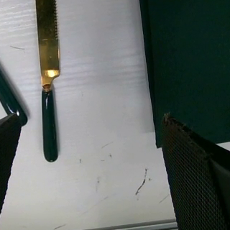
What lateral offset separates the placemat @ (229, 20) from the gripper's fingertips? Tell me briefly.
Looks like 11 cm to the right.

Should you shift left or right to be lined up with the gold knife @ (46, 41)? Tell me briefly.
Looks like left.

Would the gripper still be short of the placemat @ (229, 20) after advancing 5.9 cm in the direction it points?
yes

